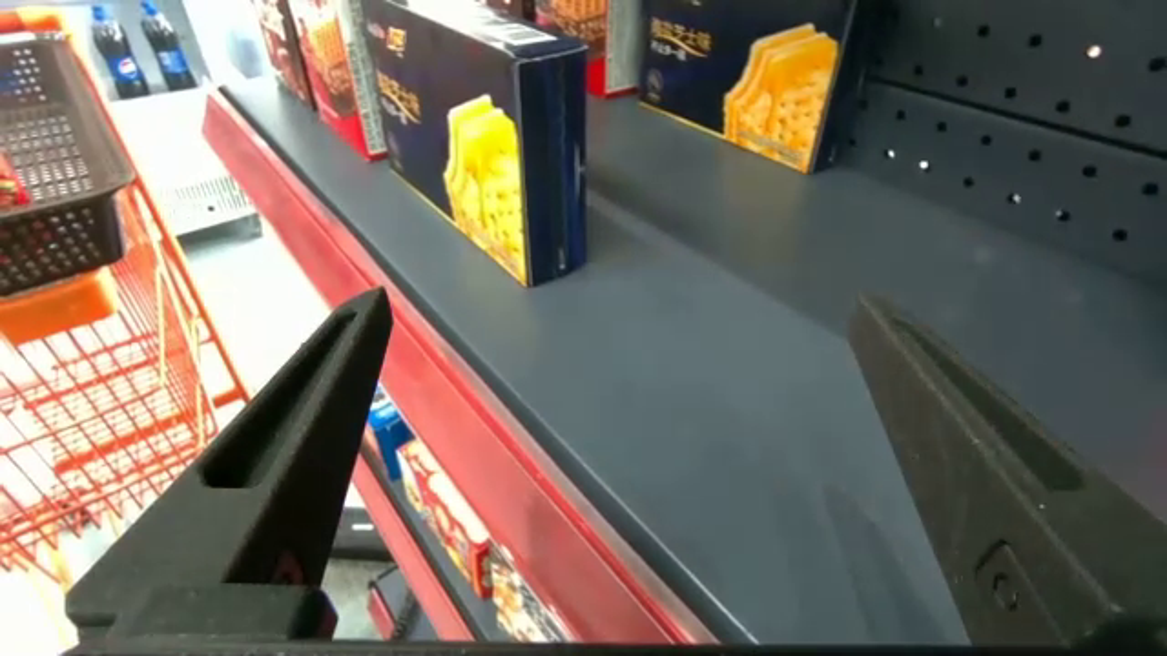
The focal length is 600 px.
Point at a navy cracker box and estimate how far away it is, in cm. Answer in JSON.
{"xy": [752, 71], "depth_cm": 40.0}
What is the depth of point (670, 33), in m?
0.43
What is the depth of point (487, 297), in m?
0.29
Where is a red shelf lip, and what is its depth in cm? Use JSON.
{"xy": [613, 602], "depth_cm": 18.7}
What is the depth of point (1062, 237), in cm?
34.0
